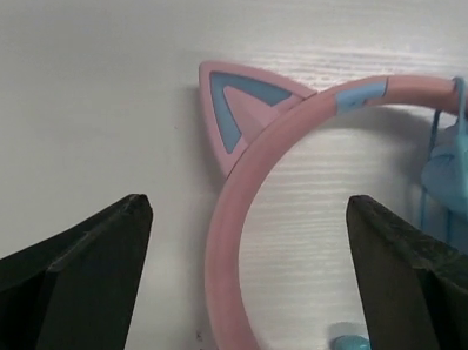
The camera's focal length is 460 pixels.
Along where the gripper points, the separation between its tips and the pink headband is 52 millimeters.
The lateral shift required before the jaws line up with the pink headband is 4 millimeters right.
